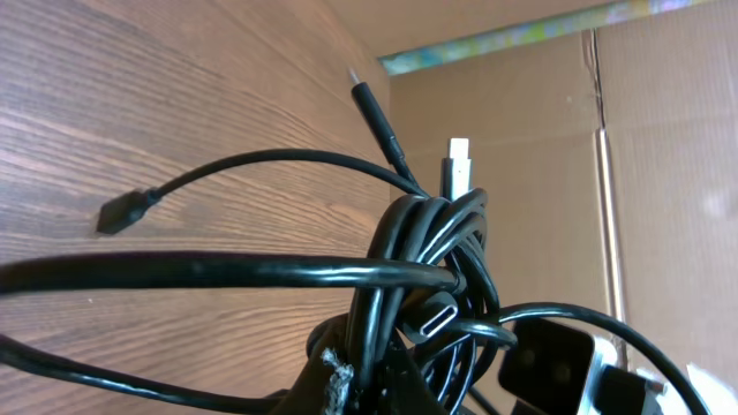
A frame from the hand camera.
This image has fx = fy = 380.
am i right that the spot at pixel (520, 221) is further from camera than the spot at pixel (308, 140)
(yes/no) Yes.
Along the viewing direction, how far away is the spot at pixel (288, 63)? Close to 0.577 m.
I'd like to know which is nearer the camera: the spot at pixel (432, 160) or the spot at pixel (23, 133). I'd say the spot at pixel (23, 133).
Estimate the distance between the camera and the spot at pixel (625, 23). Close to 0.708 m.
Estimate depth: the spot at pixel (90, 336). Close to 0.310 m.
